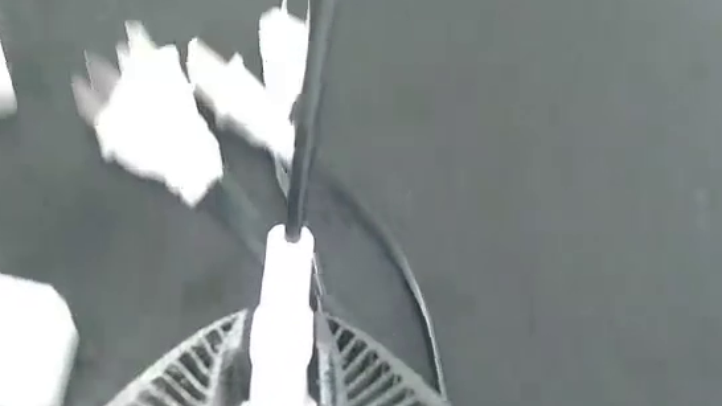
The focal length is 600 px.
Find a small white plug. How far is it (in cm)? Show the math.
Location: (139, 107)
Opposite edges: (119, 63), (189, 204)
Span in pixels = √((189 − 119)² + (204 − 63)²) = 157 px
True span ≈ 6.2 cm
Depth = focal length × true span ÷ span in pixels = 600 × 6.2 ÷ 157 = 23.7 cm
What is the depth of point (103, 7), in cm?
24.0
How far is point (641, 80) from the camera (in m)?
0.326
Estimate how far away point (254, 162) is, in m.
0.240
